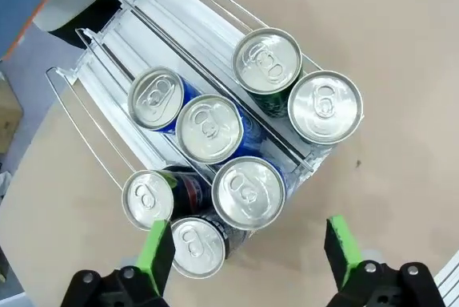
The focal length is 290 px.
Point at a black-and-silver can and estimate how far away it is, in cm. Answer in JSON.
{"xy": [325, 99], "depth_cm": 19.4}
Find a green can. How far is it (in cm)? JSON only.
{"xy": [267, 55], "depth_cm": 20.5}
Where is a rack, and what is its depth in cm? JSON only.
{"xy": [173, 26], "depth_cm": 37.6}
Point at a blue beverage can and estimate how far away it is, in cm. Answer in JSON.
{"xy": [158, 94], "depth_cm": 22.1}
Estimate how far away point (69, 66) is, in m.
1.517
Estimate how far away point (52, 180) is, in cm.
40.1
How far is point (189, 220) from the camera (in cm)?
21.9
